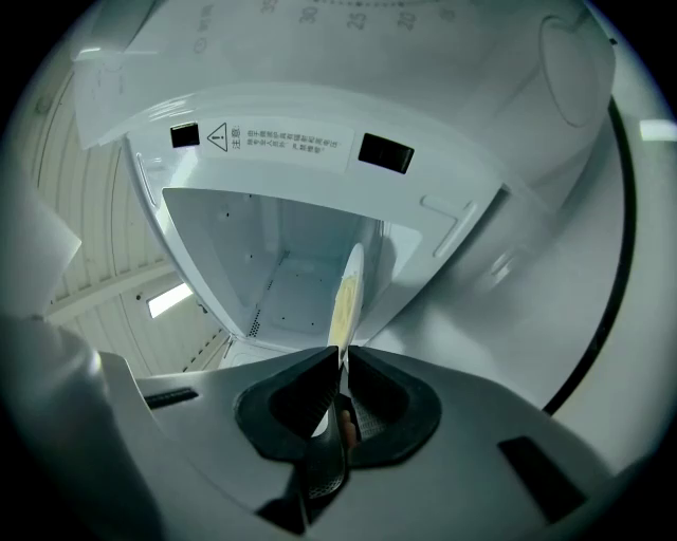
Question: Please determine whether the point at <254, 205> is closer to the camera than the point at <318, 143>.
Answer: No

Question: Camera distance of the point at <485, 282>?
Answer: Approximately 83 mm

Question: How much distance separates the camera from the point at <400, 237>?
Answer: Approximately 115 mm

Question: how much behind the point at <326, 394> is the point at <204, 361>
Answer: Approximately 1947 mm

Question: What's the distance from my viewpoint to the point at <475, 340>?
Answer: Approximately 82 mm

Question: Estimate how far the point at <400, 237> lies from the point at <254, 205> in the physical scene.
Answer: Approximately 245 mm

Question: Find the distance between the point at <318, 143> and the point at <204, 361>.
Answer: Approximately 3482 mm

